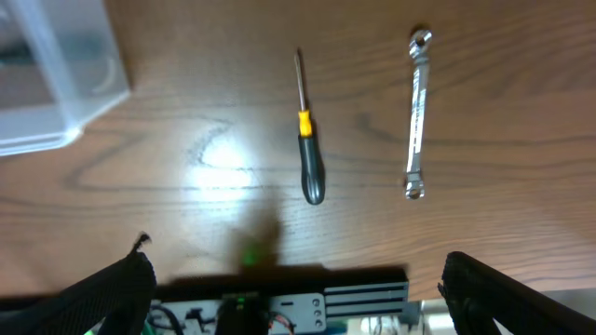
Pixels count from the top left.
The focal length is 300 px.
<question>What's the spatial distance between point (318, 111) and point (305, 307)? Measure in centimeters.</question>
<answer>around 23.8 cm</answer>
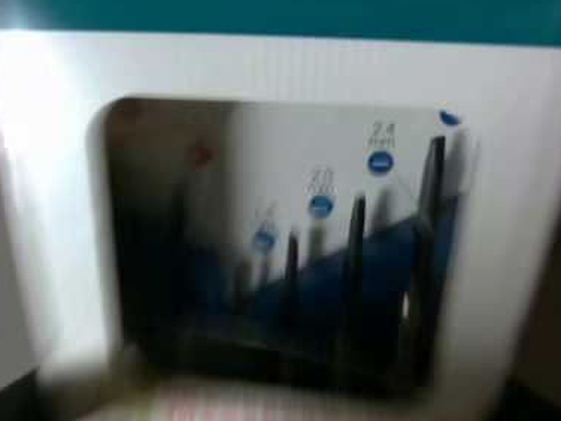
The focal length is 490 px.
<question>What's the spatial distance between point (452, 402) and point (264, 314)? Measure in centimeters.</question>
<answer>around 3.2 cm</answer>
